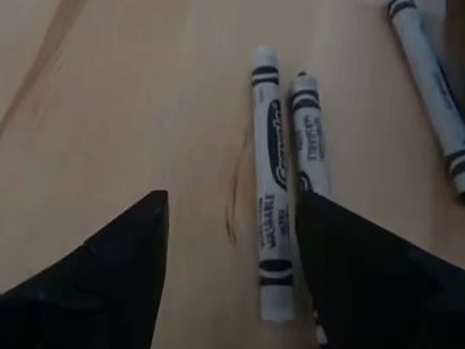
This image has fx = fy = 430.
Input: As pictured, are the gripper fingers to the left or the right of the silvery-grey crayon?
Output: left
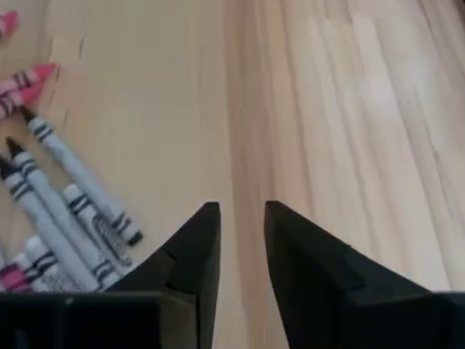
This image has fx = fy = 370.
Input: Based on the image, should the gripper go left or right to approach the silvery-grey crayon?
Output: left
